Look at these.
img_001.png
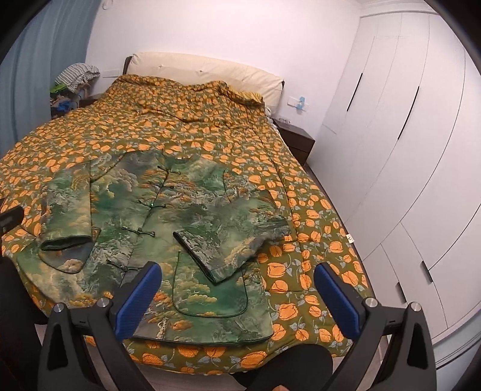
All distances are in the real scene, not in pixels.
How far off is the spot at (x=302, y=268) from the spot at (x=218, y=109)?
1332 millimeters
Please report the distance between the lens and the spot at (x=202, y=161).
655 millimeters
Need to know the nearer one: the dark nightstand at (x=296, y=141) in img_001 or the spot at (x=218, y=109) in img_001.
The spot at (x=218, y=109) in img_001
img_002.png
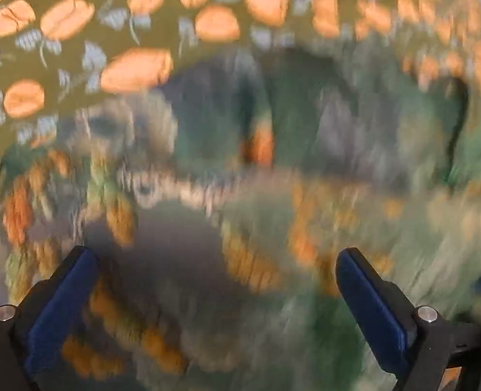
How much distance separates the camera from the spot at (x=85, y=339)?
103 millimeters
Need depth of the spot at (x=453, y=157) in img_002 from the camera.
220 millimeters
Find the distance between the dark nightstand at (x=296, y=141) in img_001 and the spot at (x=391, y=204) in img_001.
1130 millimeters
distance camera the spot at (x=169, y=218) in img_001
429 millimeters
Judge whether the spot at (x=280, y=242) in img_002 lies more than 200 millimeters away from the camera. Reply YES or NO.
NO
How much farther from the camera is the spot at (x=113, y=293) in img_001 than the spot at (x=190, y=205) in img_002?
110 millimeters
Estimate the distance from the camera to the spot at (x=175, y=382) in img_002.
109 millimeters
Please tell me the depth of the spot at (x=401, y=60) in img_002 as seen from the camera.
268 millimeters
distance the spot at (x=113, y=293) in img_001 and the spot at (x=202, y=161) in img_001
526 millimeters
